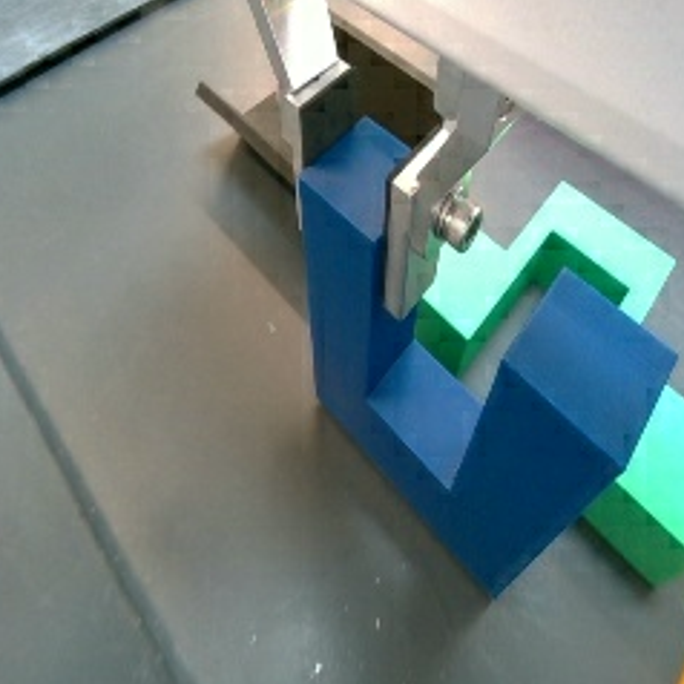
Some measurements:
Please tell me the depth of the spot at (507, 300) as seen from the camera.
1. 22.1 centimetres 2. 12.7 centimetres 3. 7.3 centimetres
1.
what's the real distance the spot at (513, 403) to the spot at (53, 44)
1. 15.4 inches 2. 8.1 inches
1.
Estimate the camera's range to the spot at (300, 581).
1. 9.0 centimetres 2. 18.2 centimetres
2.
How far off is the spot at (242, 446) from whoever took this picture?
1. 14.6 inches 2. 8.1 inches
2.
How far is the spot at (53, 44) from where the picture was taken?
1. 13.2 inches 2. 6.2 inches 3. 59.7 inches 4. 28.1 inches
1.
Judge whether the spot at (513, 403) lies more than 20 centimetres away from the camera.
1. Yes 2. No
2.
